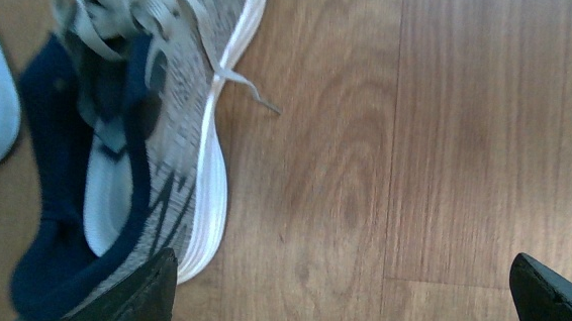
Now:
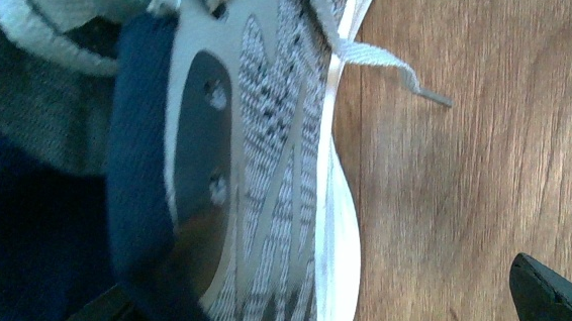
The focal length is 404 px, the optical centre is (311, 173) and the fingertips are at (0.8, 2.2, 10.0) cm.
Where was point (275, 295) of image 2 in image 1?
[174, 171]
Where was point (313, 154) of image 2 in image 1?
[200, 115]
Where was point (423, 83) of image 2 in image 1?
[267, 101]
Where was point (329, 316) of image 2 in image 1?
[203, 217]
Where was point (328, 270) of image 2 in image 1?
[205, 186]
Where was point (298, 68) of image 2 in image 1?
[195, 70]
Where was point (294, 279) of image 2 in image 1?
[184, 170]
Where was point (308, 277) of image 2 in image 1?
[192, 175]
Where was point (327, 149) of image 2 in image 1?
[208, 119]
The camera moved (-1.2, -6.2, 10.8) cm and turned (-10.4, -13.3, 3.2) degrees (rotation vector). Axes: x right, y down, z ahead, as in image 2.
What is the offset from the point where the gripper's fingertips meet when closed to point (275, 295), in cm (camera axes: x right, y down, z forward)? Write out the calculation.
In image 1: (174, 171)
Lens distortion: small
Corrected for the turn = (174, 171) rotated by (10.4, 13.3, -3.2) degrees = (270, 103)
Shift in y = 103 - 295 = -192 px
Pixels from centre = 103 - 173 = -70 px
Depth = (focal length · move down - pixels from centre · move ahead) / shift = (404 · (-6.2) - (-70) · 10.8) / (-192) = (-2504.8 - (-756)) / (-192) = -1748.8 / (-192) = 9.1 cm
Right of the camera = (x - centre x) · depth / focal length = (275 - 311) · 9.1 / 404 = -0.8 cm
Down from the camera = (y - centre y) · depth / focal length = (295 - 173) · 9.1 / 404 = 2.7 cm
From the fingertips = (right, down, depth) - fingertips = (-0.8, 2.7, 9.1) - (0.8, 2.2, 10.0) = (-1.6, 0.5, -0.9) cm
Between the fingers? yes
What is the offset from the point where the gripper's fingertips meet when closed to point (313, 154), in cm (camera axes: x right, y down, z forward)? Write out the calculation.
In image 1: (200, 115)
Lens distortion: small
Corrected for the turn = (200, 115) rotated by (10.4, 13.3, -3.2) degrees = (289, 45)
Shift in y = 45 - 154 = -109 px
Pixels from centre = 45 - 173 = -128 px
Depth = (focal length · move down - pixels from centre · move ahead) / shift = (404 · (-6.2) - (-128) · 10.8) / (-109) = (-2504.8 - (-1382.4)) / (-109) = -1122.4 / (-109) = 10.3 cm
Right of the camera = (x - centre x) · depth / focal length = (313 - 311) · 10.3 / 404 = 0.1 cm
Down from the camera = (y - centre y) · depth / focal length = (154 - 173) · 10.3 / 404 = -0.5 cm
From the fingertips = (right, down, depth) - fingertips = (0.1, -0.5, 10.3) - (0.8, 2.2, 10.0) = (-0.7, -2.7, 0.3) cm
Between the fingers? no
